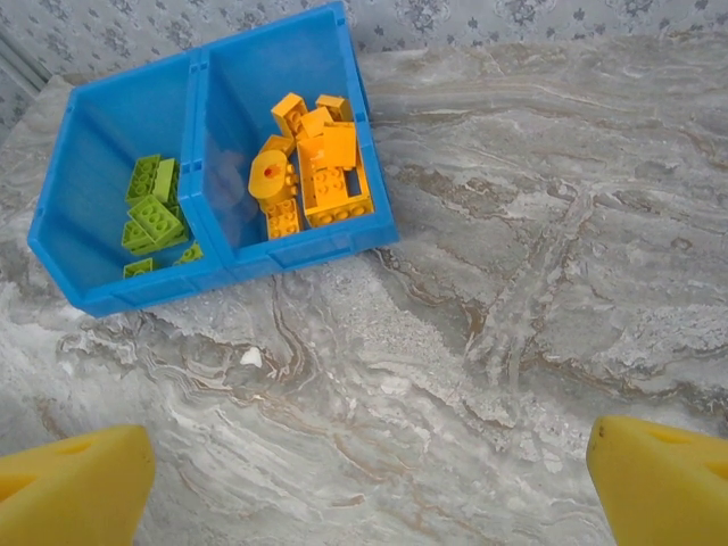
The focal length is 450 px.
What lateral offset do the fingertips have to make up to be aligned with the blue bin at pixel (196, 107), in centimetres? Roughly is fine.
left 16

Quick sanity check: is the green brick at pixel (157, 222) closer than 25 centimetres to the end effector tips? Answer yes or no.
no

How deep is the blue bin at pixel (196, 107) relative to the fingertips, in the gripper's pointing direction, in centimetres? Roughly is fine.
37

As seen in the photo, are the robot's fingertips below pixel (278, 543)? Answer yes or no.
no

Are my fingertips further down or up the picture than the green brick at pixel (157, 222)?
down

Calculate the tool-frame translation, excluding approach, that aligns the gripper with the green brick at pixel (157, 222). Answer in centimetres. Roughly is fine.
left 21 and down 7

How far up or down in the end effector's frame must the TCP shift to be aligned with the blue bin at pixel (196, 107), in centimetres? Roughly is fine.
up 4

